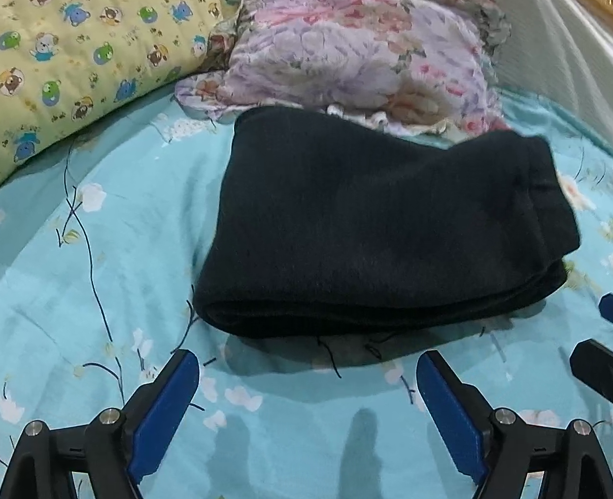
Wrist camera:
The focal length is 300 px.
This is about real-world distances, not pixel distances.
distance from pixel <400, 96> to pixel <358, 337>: 0.30 metres.
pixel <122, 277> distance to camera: 0.17 metres.
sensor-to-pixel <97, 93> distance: 0.24 metres.
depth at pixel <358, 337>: 0.16 metres.
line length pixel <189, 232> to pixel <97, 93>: 0.22 metres.
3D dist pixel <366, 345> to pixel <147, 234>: 0.16 metres.
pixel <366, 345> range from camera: 0.16 metres.
